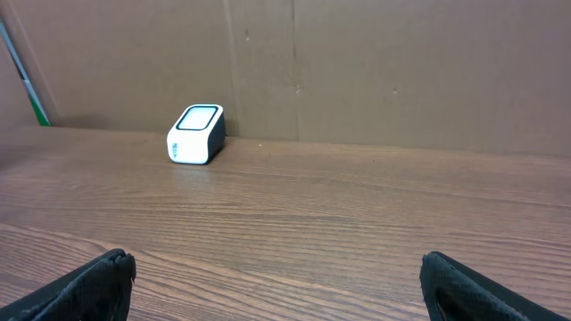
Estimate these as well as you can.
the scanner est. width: 4.6 in
